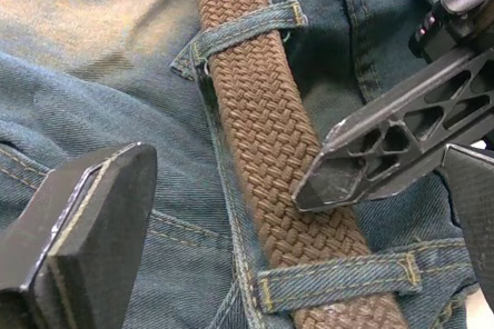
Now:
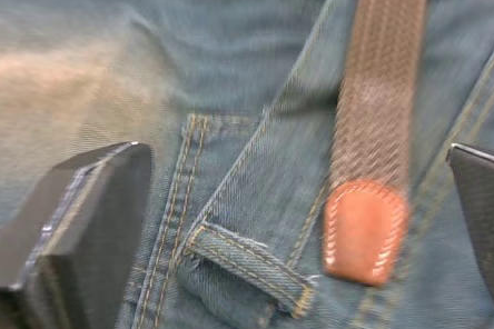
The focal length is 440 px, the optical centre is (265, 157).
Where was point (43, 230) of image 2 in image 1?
on the gripper
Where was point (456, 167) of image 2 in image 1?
on the gripper
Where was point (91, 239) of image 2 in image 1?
on the gripper
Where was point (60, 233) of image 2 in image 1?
on the gripper
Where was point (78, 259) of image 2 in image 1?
on the gripper
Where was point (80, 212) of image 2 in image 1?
on the gripper
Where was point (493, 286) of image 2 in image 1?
on the gripper
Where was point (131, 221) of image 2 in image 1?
on the gripper
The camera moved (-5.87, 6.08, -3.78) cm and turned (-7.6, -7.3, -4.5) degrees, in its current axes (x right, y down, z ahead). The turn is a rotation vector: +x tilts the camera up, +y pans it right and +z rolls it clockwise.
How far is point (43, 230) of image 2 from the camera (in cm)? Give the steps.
Same point in image 1: it moves with the camera, so can't triangulate
Depth by eye ≈ 6.4 cm
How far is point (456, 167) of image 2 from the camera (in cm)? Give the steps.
Same point in image 1: it moves with the camera, so can't triangulate
Depth by eye ≈ 10.2 cm
